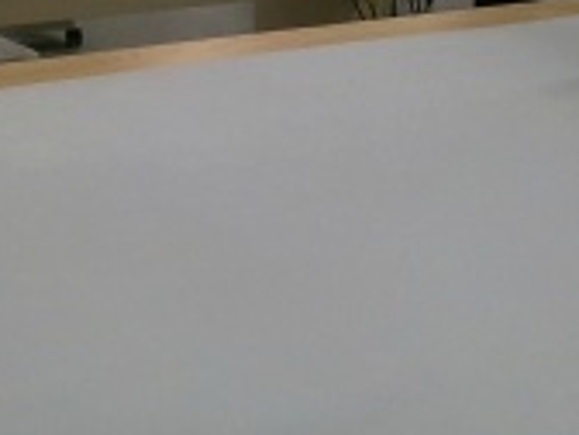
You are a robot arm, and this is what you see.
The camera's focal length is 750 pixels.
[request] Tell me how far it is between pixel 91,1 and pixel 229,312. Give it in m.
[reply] Looks like 1.328 meters.
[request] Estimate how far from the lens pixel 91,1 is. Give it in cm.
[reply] Approximately 144.8 centimeters.
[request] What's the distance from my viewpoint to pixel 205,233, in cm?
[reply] I'd estimate 30.5 centimeters.
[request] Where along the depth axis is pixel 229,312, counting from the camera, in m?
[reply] Depth: 0.263 meters.
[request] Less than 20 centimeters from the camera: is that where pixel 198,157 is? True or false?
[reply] false
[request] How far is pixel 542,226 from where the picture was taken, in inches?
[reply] The camera is 12.9 inches from pixel 542,226.
